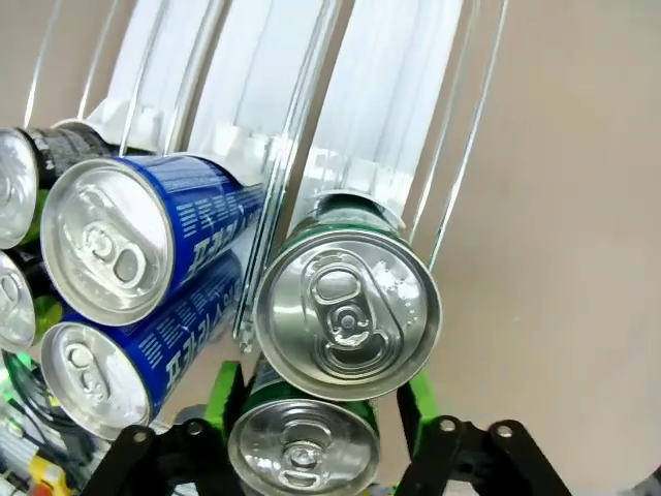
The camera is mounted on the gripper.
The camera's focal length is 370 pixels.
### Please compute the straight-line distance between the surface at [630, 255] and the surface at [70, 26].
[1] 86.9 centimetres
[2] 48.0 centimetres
[2] 48.0 centimetres

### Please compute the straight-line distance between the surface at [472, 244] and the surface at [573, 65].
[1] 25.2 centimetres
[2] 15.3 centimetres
[2] 15.3 centimetres

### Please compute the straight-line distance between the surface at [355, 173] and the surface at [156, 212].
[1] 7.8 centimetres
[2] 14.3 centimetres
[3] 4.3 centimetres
[2] 14.3 centimetres

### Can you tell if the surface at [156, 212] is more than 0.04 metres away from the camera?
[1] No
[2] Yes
[2] Yes

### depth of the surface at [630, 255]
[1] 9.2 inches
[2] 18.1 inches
[1] 9.2 inches

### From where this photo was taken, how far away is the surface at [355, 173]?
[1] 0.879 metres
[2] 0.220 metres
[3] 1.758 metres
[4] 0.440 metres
[2] 0.220 metres

